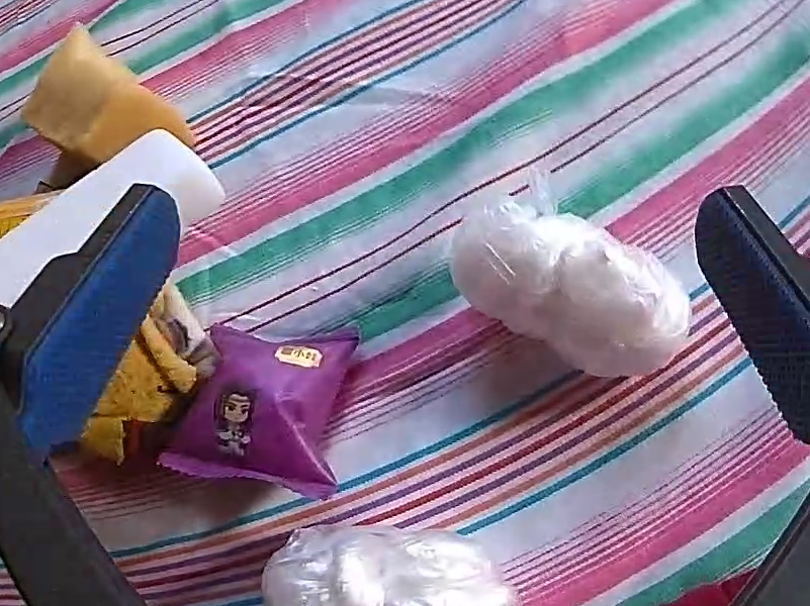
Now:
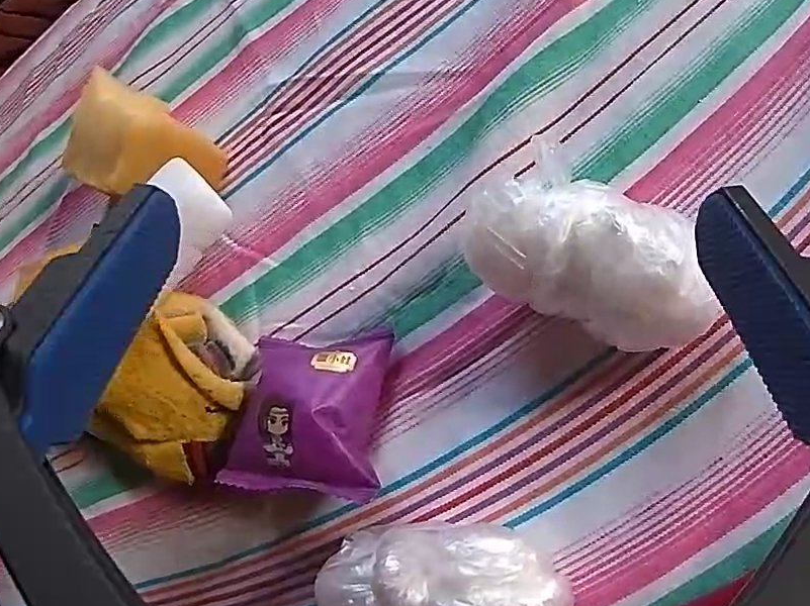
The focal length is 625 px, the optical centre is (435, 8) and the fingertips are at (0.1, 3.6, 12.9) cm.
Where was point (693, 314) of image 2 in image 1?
[659, 345]
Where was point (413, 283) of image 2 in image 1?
[380, 290]
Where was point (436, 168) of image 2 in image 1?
[414, 185]
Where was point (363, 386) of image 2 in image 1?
[325, 384]
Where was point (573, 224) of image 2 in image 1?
[564, 250]
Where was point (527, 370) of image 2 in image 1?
[486, 386]
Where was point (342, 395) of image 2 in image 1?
[304, 390]
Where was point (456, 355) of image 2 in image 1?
[418, 365]
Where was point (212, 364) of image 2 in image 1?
[172, 343]
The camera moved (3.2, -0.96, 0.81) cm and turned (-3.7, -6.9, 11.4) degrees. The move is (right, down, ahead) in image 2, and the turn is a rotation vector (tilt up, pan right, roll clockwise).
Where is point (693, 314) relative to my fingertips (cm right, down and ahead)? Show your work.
In image 1: (659, 345)
Lens distortion: too large to triangulate
Estimated depth ≈ 13.9 cm
Right of the camera ≈ 6.7 cm
Down from the camera ≈ 8.0 cm
From the fingertips = (right, down, depth) - fingertips = (6.7, 8.0, 13.9) - (0.1, 3.6, 12.9) = (6.6, 4.4, 1.0) cm
Would the fingertips close on that exact spot? no
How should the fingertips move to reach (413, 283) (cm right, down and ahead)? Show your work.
In image 1: (380, 290)
Lens distortion: significant, but it mostly cancels in the depth
Corrected for the turn = (380, 290) rotated by (3.7, 6.9, -11.4) degrees = (507, 241)
Shift in x = 507 - 413 = 94 px
Pixels from centre = 507 - 435 = 72 px
Depth = (focal length × move right - pixels from centre × move ahead) / shift = (625 × 3.2 - 72 × 0.81) / 94 = (2000 - 58.32) / 94 = 1941.68 / 94 = 20.7 cm
Right of the camera ≈ -0.8 cm
Down from the camera ≈ 9.8 cm
From the fingertips = (right, down, depth) - fingertips = (-0.8, 9.8, 20.7) - (0.1, 3.6, 12.9) = (-0.9, 6.2, 7.8) cm
Would the fingertips close on that exact spot? no
